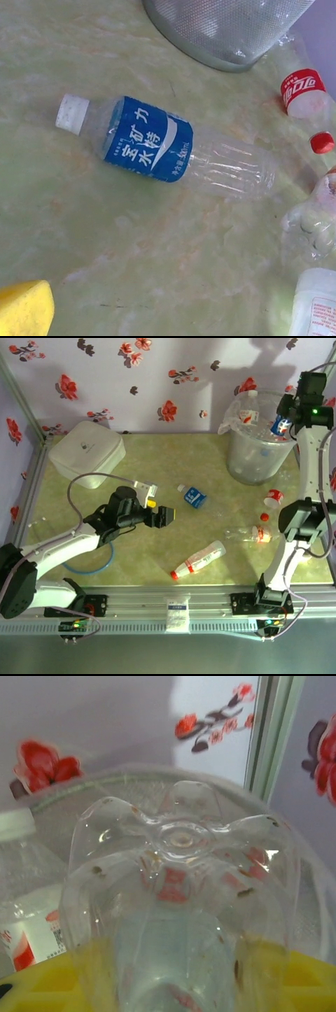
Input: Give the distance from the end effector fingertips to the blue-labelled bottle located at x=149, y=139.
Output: 6.8 inches.
